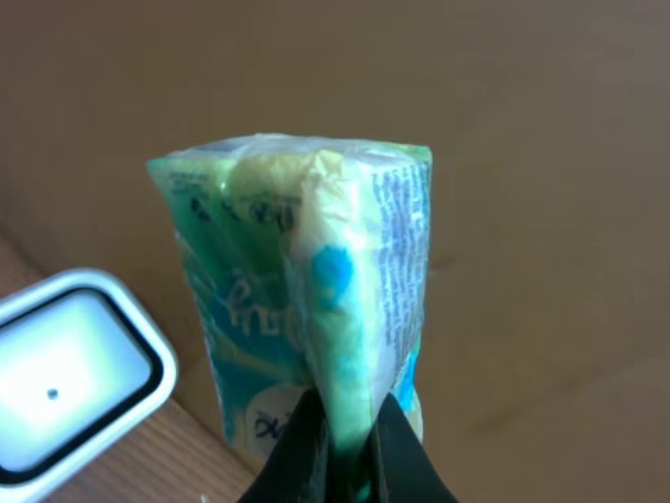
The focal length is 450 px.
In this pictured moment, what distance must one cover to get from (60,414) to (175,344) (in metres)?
0.12

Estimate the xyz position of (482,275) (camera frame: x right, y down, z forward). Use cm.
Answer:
(7.6, 1.3, 22.9)

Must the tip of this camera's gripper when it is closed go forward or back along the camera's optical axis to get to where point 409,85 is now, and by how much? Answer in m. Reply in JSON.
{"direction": "forward", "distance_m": 0.112}

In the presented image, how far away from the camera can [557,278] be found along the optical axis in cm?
21.5

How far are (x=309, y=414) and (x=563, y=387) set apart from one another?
20.6cm

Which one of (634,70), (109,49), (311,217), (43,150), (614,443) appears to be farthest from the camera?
(43,150)

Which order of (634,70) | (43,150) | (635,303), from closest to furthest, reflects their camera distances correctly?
(634,70) → (635,303) → (43,150)

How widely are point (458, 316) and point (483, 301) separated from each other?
0.67 inches

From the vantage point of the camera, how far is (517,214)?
0.692 feet

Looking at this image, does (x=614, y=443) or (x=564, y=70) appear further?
(x=614, y=443)

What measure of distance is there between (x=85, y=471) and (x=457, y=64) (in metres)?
0.30

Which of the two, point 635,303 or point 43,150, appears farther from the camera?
point 43,150

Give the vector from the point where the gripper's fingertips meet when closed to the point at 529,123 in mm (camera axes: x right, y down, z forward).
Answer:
(80, -91, 99)

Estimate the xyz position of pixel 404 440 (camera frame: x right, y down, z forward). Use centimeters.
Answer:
(1.1, 3.0, 7.0)

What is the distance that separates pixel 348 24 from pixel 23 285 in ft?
0.89

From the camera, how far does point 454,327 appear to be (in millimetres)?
246

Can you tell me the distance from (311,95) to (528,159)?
0.11 m

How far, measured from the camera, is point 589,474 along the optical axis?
25.1cm

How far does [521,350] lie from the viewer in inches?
9.32

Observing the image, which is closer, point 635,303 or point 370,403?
point 370,403

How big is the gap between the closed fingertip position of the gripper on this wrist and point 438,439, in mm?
212

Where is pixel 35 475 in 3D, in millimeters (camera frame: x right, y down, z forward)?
(-129, 97, 203)

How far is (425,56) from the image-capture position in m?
0.20

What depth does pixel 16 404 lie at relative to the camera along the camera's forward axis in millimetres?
211

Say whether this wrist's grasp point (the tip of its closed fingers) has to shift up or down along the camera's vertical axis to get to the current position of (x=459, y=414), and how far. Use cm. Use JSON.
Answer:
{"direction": "down", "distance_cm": 6.3}

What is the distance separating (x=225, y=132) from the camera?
252 mm

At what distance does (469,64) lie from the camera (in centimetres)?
19.4
